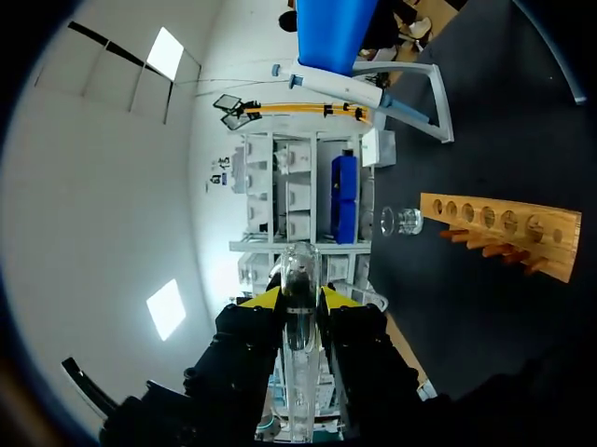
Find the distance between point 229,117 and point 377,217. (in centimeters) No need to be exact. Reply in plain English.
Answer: Point 229,117 and point 377,217 sit about 178 centimeters from each other.
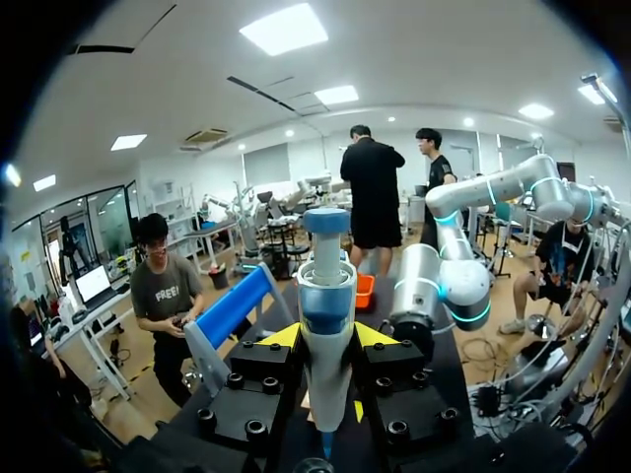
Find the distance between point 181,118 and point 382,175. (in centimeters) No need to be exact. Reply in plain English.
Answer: Point 181,118 and point 382,175 sit about 299 centimeters from each other.
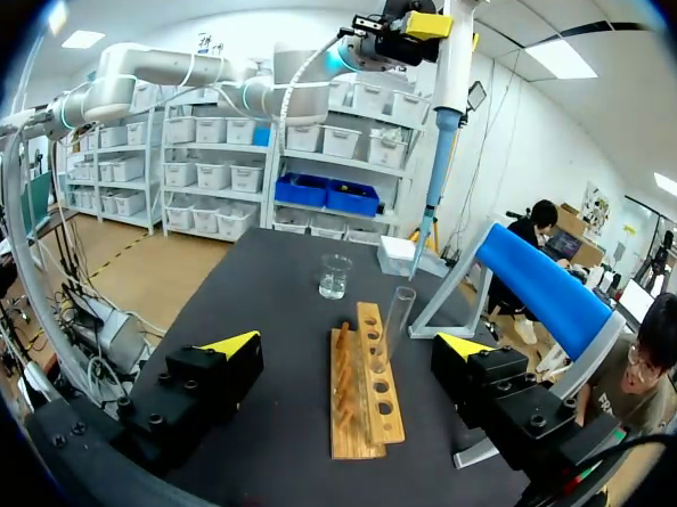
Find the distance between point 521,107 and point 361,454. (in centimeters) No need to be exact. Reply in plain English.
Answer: Point 521,107 and point 361,454 sit about 340 centimeters from each other.
